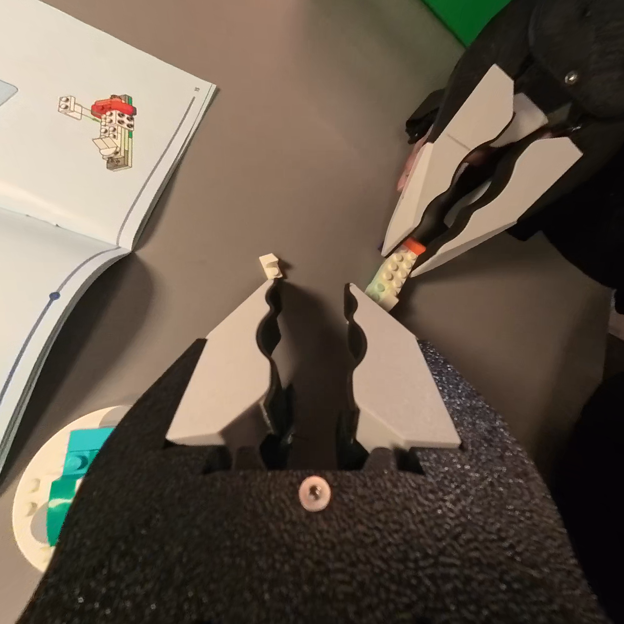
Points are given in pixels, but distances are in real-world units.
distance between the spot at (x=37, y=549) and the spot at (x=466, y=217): 247 mm
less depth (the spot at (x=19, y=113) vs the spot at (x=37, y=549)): the spot at (x=37, y=549)
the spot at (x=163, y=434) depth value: 63 mm
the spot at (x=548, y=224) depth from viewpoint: 230 mm
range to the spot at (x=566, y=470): 179 mm
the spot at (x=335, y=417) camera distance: 147 mm
